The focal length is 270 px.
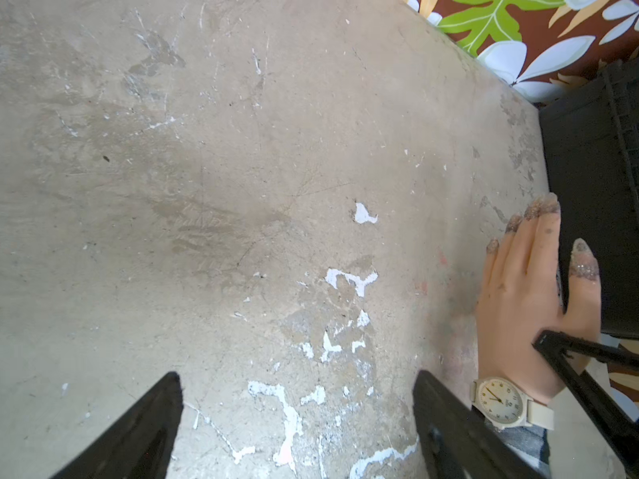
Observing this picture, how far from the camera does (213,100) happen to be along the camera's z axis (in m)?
0.222

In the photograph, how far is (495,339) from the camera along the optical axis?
0.246 meters

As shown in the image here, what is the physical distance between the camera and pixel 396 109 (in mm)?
345

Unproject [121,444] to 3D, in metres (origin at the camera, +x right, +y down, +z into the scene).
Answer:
(-0.047, 0.046, 0.061)

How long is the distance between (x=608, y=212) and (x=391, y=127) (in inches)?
15.08

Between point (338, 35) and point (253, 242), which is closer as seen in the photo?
point (253, 242)

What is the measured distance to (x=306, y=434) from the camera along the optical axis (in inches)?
8.43

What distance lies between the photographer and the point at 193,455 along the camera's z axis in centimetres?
17.3

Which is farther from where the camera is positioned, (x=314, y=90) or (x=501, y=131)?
(x=501, y=131)

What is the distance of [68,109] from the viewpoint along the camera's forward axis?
0.169 metres

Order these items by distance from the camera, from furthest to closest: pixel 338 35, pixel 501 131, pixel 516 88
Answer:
pixel 516 88, pixel 501 131, pixel 338 35

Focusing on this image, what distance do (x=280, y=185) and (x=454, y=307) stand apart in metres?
0.246

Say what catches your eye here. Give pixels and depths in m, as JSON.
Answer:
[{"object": "watch", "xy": [499, 400], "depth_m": 0.220}]

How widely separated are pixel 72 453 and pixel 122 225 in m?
0.126

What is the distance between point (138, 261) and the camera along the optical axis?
0.175 metres

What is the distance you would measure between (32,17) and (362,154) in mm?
282

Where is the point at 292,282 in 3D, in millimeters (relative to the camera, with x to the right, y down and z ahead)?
(-24, 35, 230)

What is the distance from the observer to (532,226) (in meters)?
0.264
